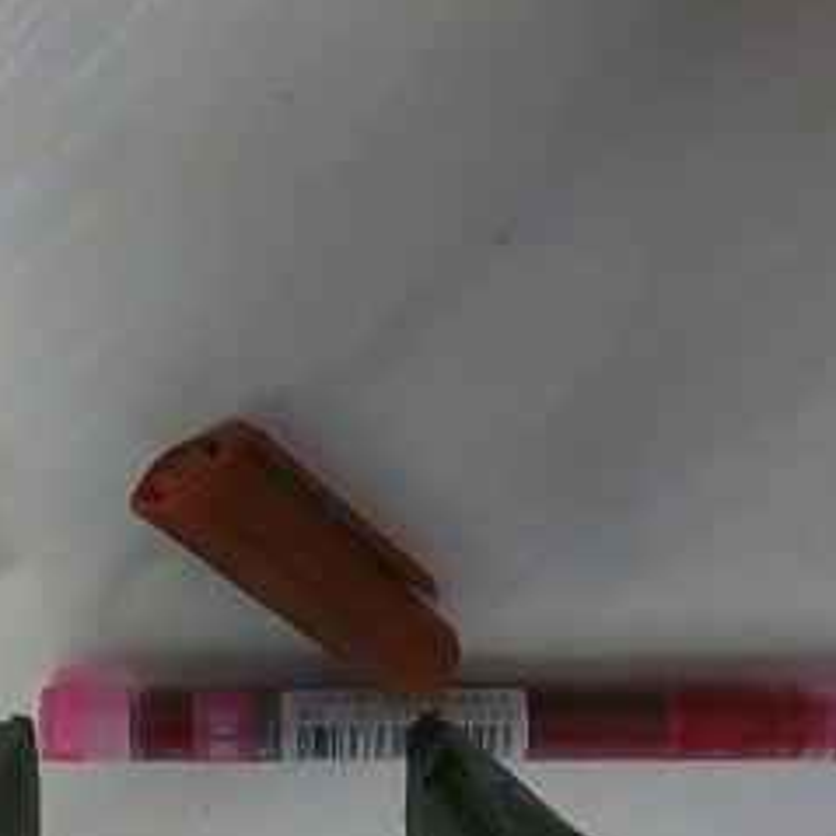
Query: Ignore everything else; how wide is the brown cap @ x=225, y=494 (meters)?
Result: 0.014 m.
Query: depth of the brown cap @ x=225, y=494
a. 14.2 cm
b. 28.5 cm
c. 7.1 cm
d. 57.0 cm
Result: a
